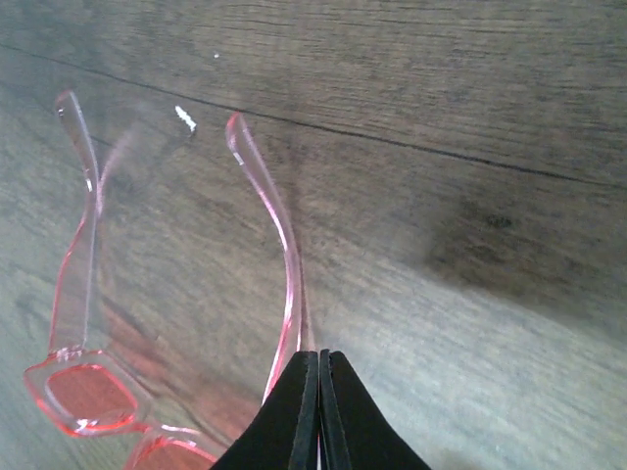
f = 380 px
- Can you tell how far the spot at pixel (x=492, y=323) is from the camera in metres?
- approx. 0.104 m
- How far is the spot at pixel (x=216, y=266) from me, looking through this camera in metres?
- approx. 0.162 m
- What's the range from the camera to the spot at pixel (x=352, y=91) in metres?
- approx. 0.114 m
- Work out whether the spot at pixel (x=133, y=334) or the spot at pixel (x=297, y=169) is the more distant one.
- the spot at pixel (x=133, y=334)
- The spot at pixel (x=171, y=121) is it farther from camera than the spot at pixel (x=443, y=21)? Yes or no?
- yes
